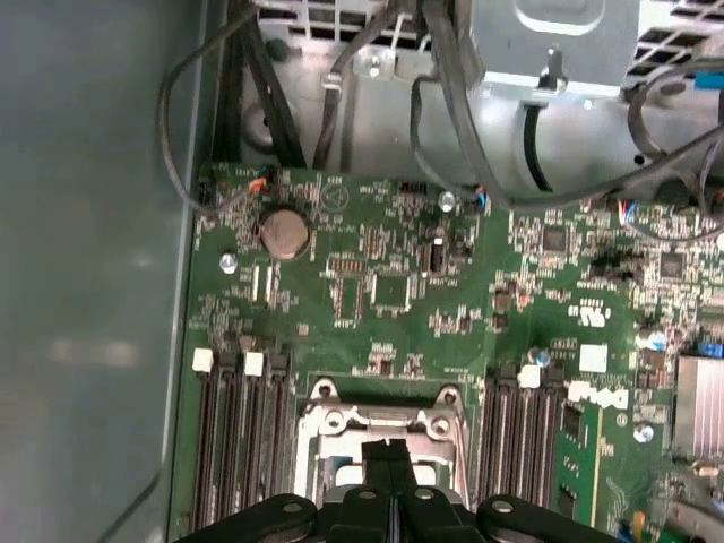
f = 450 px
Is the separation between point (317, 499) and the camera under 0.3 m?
Yes
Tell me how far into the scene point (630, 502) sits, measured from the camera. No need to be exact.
The depth is 0.21 m.
